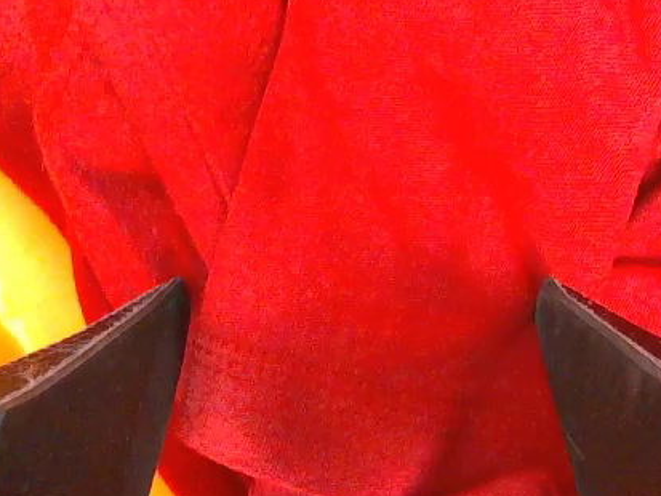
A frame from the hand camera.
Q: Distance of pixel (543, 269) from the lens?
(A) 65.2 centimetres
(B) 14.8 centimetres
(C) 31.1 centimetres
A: (B)
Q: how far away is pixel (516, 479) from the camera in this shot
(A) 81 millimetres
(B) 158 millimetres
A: (B)
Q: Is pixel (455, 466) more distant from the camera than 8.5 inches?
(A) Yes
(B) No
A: (B)
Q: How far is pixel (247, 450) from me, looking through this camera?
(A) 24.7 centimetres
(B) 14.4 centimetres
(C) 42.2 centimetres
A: (B)
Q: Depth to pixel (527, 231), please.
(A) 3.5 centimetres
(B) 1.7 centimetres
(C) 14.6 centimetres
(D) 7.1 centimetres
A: (C)
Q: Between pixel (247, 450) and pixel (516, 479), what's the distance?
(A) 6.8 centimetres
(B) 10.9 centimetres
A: (A)
